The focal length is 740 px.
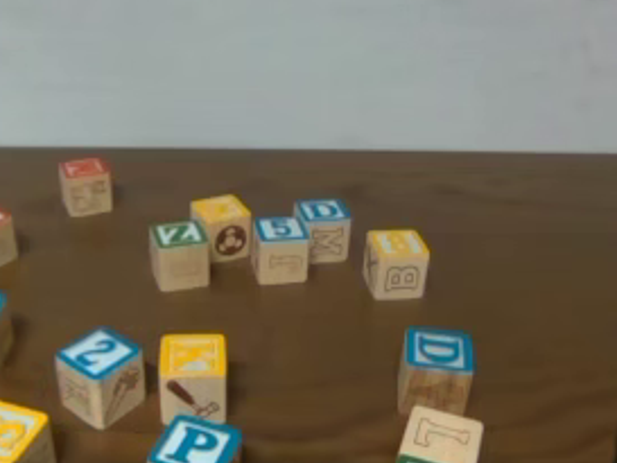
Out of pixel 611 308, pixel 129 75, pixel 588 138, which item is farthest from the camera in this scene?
pixel 588 138

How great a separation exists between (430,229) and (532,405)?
18.0 centimetres

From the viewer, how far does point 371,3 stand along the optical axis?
0.58 m

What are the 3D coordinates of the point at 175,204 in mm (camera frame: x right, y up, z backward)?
(-98, 19, -532)

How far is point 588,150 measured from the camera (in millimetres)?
667

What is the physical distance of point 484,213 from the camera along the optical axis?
0.56 meters

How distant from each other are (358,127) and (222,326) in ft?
0.92

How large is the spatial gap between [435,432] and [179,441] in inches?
4.13

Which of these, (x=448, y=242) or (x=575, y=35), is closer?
(x=448, y=242)

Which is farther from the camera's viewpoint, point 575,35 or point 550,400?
point 575,35

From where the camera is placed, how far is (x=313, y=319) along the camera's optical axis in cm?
42.0

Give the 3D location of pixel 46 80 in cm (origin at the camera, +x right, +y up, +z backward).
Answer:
(-21.3, 12.3, -58.1)

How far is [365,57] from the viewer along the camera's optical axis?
604 mm

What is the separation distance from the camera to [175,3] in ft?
1.86

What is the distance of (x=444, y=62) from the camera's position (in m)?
0.61

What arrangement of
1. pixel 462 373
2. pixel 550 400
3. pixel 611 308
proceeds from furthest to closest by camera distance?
pixel 611 308 > pixel 550 400 > pixel 462 373

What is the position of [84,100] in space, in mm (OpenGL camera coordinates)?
(-185, 108, -593)

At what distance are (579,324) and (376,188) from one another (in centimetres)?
19.4

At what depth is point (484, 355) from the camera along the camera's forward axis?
40.7cm

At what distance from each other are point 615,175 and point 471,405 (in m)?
0.34

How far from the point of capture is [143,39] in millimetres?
576

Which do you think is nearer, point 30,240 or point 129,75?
point 30,240

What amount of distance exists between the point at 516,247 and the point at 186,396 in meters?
0.28
